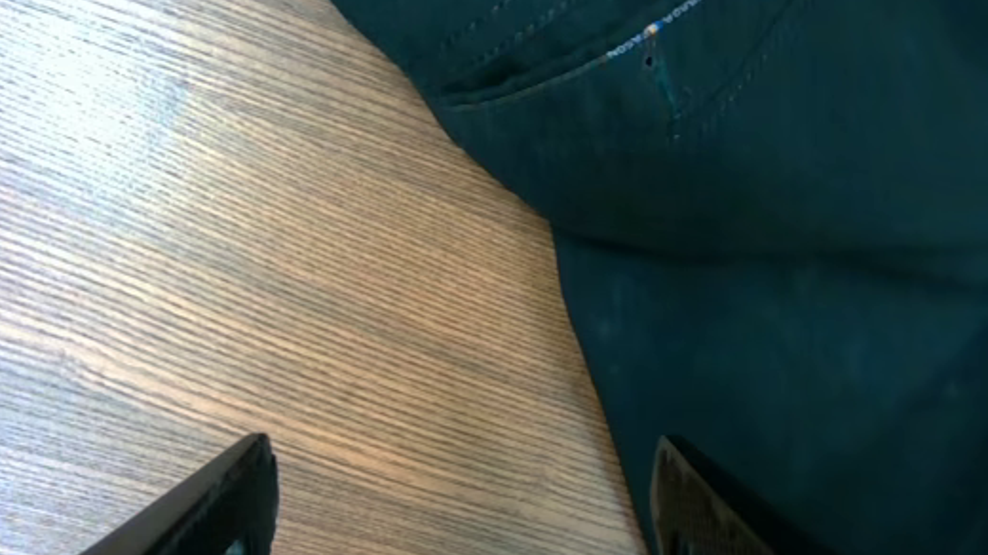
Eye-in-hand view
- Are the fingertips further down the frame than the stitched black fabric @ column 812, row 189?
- Yes.
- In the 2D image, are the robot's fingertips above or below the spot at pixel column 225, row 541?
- In the 2D image, the robot's fingertips are above the spot at pixel column 225, row 541.
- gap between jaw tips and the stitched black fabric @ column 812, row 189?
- I estimate 12.2 centimetres.
